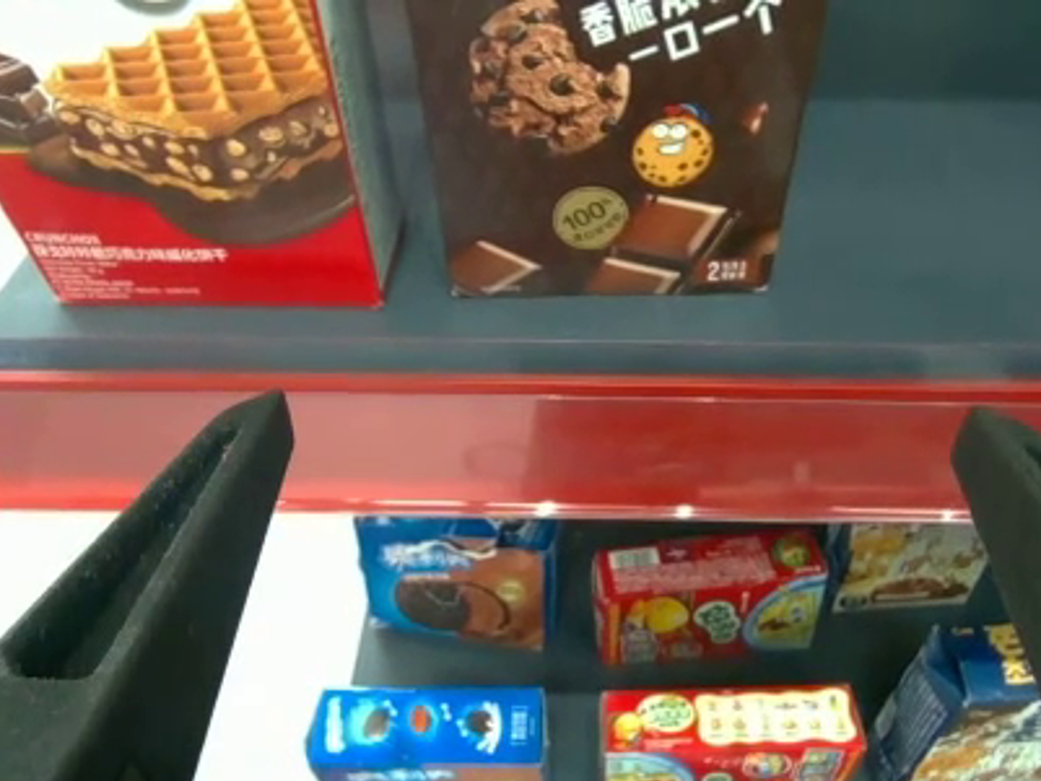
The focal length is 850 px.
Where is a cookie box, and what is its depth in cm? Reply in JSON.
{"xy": [725, 748], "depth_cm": 47.9}
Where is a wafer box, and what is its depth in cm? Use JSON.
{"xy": [611, 105], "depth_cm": 19.7}
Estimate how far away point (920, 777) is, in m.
0.493
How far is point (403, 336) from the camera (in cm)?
23.1
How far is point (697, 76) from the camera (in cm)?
19.1
